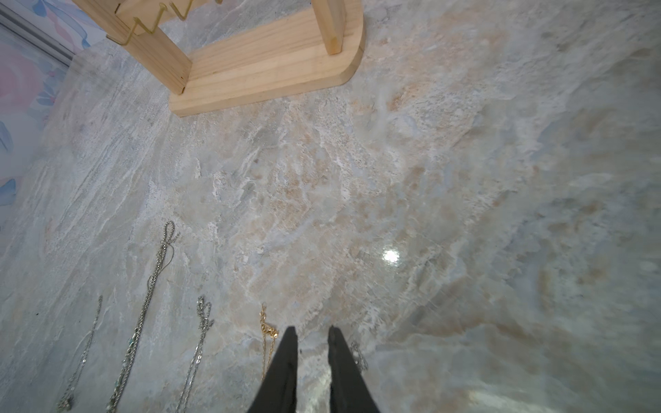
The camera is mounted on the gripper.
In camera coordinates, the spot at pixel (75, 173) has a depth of 384 mm.
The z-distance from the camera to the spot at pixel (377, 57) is 208 mm.
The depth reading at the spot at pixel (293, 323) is 174 mm.
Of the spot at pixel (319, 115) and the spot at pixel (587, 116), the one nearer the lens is the spot at pixel (587, 116).
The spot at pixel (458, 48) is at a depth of 180 mm.
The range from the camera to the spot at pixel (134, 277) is 258 mm.
